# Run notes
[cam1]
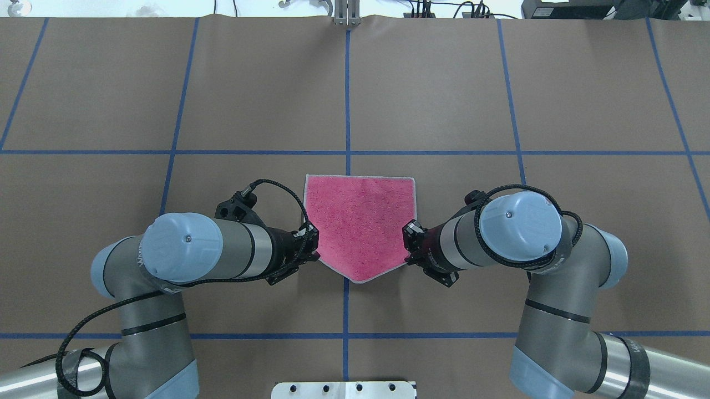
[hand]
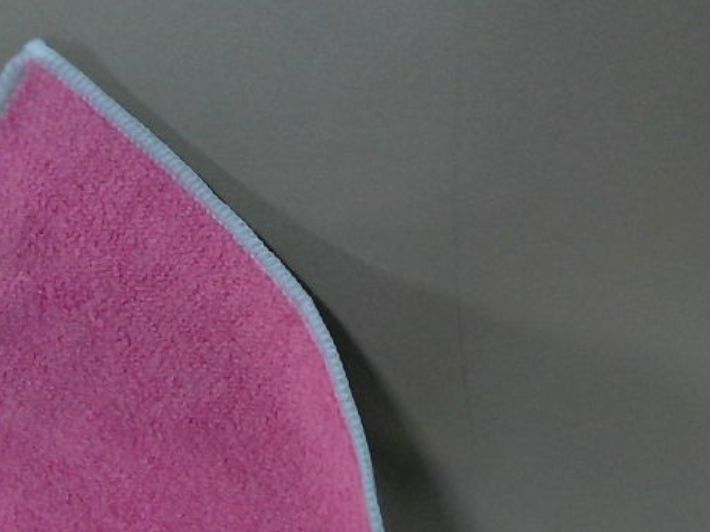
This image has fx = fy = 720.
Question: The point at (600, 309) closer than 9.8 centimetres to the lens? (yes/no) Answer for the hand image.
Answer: No.

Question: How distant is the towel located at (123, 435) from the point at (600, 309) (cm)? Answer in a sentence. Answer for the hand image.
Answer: That's roughly 16.1 centimetres.

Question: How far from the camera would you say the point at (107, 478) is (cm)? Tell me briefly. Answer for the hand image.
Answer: Roughly 24.6 centimetres from the viewpoint.

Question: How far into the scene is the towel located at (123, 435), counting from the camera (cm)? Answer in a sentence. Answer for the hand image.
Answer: Its depth is about 24.3 centimetres.

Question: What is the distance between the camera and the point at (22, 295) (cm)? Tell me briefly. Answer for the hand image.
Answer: Around 24.7 centimetres.

